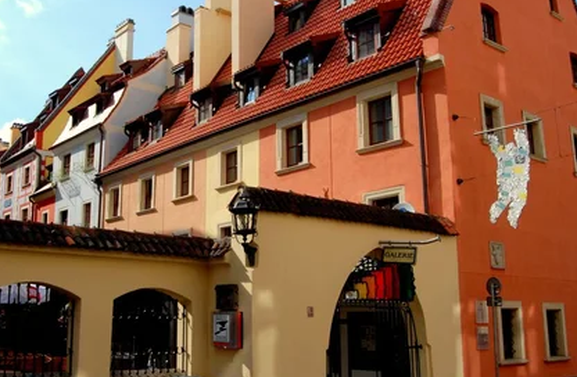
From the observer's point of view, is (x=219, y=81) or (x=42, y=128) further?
(x=42, y=128)

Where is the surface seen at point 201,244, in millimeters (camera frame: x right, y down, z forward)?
(-1630, 1056, 12890)

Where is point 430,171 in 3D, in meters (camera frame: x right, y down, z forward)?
(3.53, -0.44, 17.44)

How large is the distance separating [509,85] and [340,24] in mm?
5796

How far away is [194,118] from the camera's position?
2666 cm

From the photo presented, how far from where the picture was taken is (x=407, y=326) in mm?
15313

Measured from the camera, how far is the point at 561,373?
19088mm

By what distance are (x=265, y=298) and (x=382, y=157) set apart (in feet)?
25.0

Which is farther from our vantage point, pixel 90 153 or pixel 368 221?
pixel 90 153

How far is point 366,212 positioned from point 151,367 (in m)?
5.22

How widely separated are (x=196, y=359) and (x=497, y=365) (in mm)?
7517

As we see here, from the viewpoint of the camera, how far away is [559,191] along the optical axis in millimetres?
20926

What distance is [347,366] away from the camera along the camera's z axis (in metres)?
17.7

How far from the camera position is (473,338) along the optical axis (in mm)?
16303

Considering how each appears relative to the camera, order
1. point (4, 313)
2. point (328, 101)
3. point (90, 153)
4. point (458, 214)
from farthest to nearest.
point (90, 153), point (328, 101), point (458, 214), point (4, 313)

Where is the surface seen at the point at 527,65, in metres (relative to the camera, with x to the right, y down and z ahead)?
(7.09, -3.66, 20.94)

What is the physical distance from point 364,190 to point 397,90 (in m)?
2.81

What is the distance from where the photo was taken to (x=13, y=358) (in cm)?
1088

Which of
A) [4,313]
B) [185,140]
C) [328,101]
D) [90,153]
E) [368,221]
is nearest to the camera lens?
[4,313]

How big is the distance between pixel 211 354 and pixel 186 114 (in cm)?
1652

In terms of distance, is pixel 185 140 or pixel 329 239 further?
pixel 185 140

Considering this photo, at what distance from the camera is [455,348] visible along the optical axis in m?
15.7

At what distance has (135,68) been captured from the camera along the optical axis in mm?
33534
